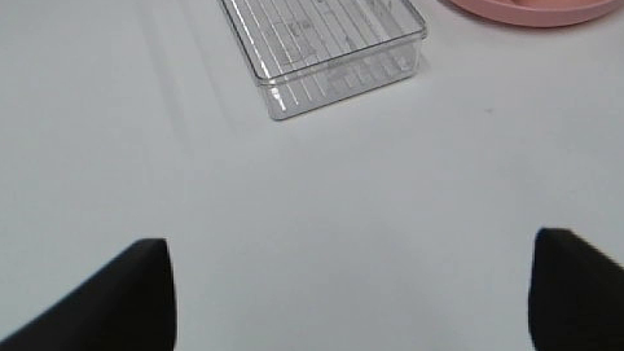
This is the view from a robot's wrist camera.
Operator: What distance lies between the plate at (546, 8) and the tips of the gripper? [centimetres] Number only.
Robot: 44.0
